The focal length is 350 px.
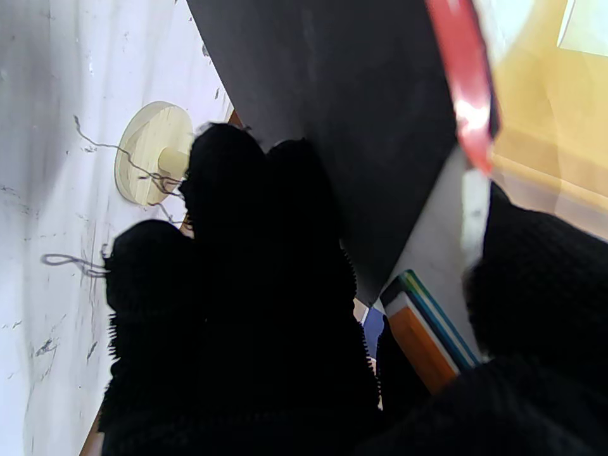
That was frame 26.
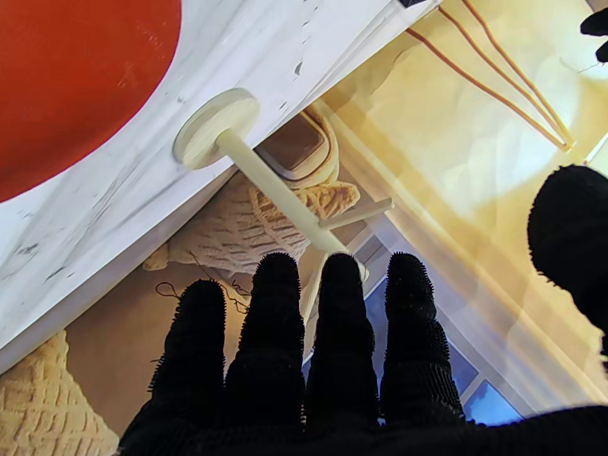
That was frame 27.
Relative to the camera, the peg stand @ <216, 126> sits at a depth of 0.305 m.
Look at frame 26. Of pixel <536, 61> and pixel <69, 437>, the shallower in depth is pixel <69, 437>.
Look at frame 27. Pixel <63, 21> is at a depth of 0.146 m.
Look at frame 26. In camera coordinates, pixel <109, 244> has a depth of 0.302 m.
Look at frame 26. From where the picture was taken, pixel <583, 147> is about 0.486 m away.
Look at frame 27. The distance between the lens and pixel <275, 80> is 0.344 m.
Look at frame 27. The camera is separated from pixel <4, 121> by 0.163 m.
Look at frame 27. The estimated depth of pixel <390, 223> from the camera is 0.546 m.
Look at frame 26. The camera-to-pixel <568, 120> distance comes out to 0.492 m.
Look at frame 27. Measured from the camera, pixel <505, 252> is 0.560 m away.
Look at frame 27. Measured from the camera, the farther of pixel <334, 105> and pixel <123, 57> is pixel <334, 105>.
